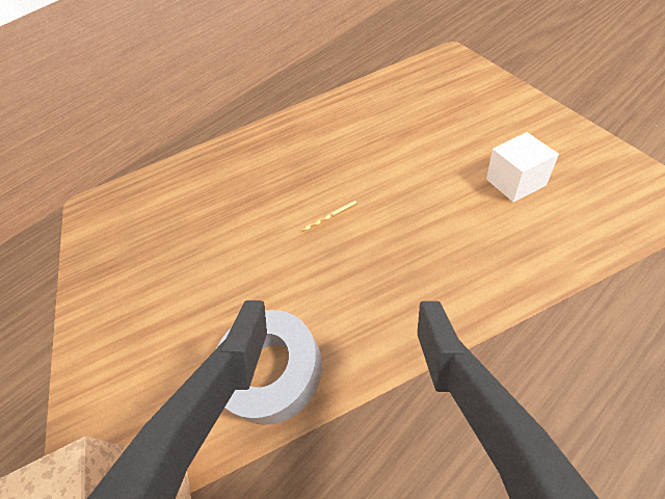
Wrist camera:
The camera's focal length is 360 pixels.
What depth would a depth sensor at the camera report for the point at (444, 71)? 38.8 centimetres
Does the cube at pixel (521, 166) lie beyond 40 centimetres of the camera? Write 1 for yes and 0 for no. 0
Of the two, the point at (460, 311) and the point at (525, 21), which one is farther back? the point at (525, 21)
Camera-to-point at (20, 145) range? 186.1 centimetres
